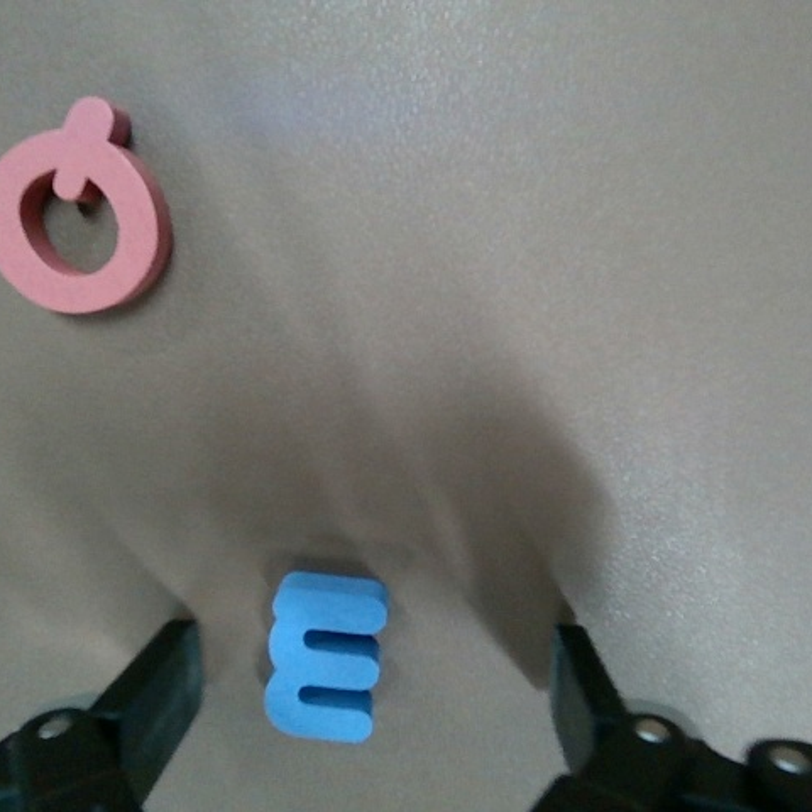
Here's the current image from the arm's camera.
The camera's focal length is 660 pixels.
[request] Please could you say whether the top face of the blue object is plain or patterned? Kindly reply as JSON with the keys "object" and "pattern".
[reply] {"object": "blue object", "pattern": "plain"}
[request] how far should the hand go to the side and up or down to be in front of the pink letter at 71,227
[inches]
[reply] Getting the TCP in line with the pink letter at 71,227 takes 2.2 inches left and 4.0 inches up.
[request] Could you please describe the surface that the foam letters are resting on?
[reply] They are resting on a plain, greyish-brown surface with a slight sheen.
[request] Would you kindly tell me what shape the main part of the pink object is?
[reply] The main part of the pink object is a rounded ring with an open centre.
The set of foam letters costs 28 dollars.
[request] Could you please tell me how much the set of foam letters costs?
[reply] 28 dollars
